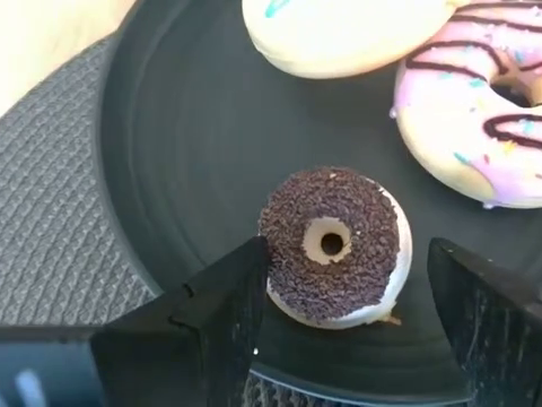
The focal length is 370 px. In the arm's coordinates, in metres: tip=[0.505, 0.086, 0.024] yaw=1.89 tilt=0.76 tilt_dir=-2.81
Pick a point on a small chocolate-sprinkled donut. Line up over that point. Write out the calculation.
Small chocolate-sprinkled donut: at (335, 260)
Where the gripper would land: (350, 266)
Error right in the picture ≈ -0.004 m
Error up in the picture ≈ 0.000 m
Picture right, in the arm's axes = (cos(yaw), sin(yaw)) = (cos(1.89), sin(1.89)) = (-0.314, 0.949)
Picture up, in the arm's axes = (-sin(yaw), cos(yaw)) = (-0.949, -0.314)
Move = error right × picture right + error up × picture up = -0.004 × (-0.314, 0.949) + 0.000 × (-0.949, -0.314) = (0.001, -0.004) m
New position = tip + move = (0.505, 0.086) + (0.001, -0.004) = (0.506, 0.082) m
Length of the move = √(0.001² + (-0.004)²) = 0.004 m
Lined up already (within 0.02 m)? 0.004 < 0.02, so yes
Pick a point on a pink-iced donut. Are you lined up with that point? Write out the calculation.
Pink-iced donut: at (524, 96)
Where the gripper would land: (350, 266)
Error right in the picture ≈ 0.069 m
Error up in the picture ≈ 0.066 m
Picture right, in the arm's axes = (cos(yaw), sin(yaw)) = (cos(1.89), sin(1.89)) = (-0.314, 0.949)
Picture up, in the arm's axes = (-sin(yaw), cos(yaw)) = (-0.949, -0.314)
Move = error right × picture right + error up × picture up = 0.069 × (-0.314, 0.949) + 0.066 × (-0.949, -0.314) = (-0.084, 0.045) m
New position = tip + move = (0.505, 0.086) + (-0.084, 0.045) = (0.421, 0.131) m
Length of the move = √((-0.084)² + 0.045²) = 0.095 m
Lined up (within 0.02 m)? 0.095 ≥ 0.02, so no
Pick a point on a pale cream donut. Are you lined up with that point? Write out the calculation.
Pale cream donut: at (344, 27)
Where the gripper would land: (350, 266)
Error right in the picture ≈ -0.001 m
Error up in the picture ≈ 0.069 m
Picture right, in the arm's axes = (cos(yaw), sin(yaw)) = (cos(1.89), sin(1.89)) = (-0.314, 0.949)
Picture up, in the arm's axes = (-sin(yaw), cos(yaw)) = (-0.949, -0.314)
Move = error right × picture right + error up × picture up = -0.001 × (-0.314, 0.949) + 0.069 × (-0.949, -0.314) = (-0.065, -0.023) m
New position = tip + move = (0.505, 0.086) + (-0.065, -0.023) = (0.440, 0.063) m
Length of the move = √((-0.065)² + (-0.023)²) = 0.069 m
Lined up (within 0.02 m)? 0.069 ≥ 0.02, so no
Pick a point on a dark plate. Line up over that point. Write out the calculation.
Dark plate: at (168, 170)
Where the gripper would land: (350, 266)
Error right in the picture ≈ -0.065 m
Error up in the picture ≈ 0.039 m
Picture right, in the arm's axes = (cos(yaw), sin(yaw)) = (cos(1.89), sin(1.89)) = (-0.314, 0.949)
Picture up, in the arm's axes = (-sin(yaw), cos(yaw)) = (-0.949, -0.314)
Move = error right × picture right + error up × picture up = -0.065 × (-0.314, 0.949) + 0.039 × (-0.949, -0.314) = (-0.017, -0.074) m
New position = tip + move = (0.505, 0.086) + (-0.017, -0.074) = (0.488, 0.012) m
Length of the move = √((-0.017)² + (-0.074)²) = 0.076 m
Lined up already (within 0.02 m)? 0.076 ≥ 0.02, so no
